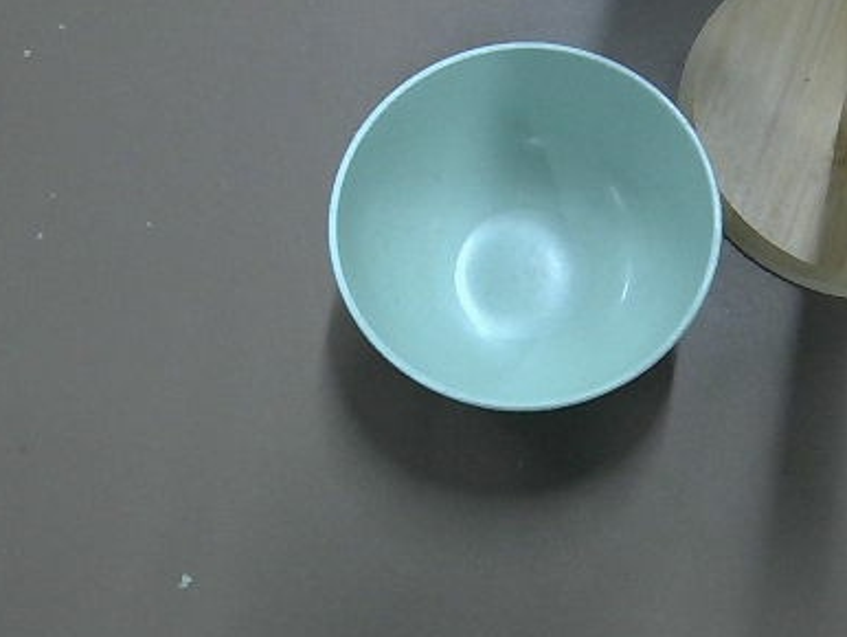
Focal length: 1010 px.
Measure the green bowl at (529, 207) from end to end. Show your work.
Actual size ≈ 13.2 cm
Edges: (352, 140), (694, 311)
Size in pixels = √((694 - 352)² + (311 - 140)²) = 382 px
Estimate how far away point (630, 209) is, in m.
0.38
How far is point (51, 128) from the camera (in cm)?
42.8
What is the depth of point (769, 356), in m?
0.39
